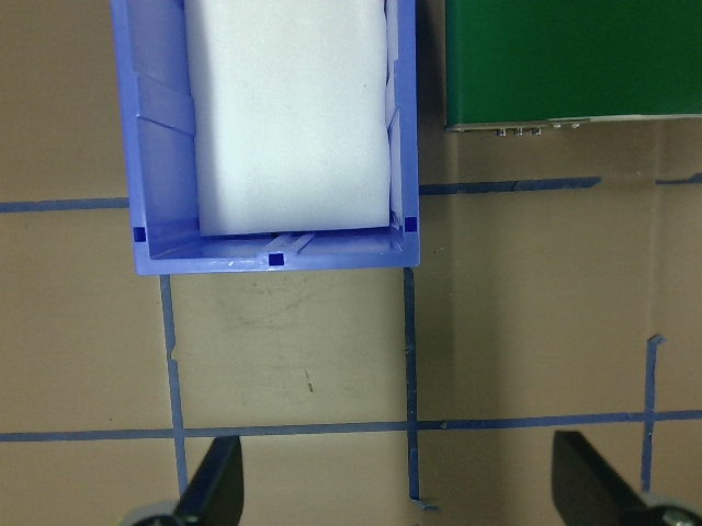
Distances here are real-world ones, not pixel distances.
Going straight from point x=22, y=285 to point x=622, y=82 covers 58 centimeters.
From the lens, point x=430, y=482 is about 53 centimeters away.
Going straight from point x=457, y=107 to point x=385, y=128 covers 7 centimeters.
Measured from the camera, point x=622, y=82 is 40 centimeters away.
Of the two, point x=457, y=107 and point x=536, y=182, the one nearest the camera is point x=457, y=107.
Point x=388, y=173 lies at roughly 46 centimeters from the camera.
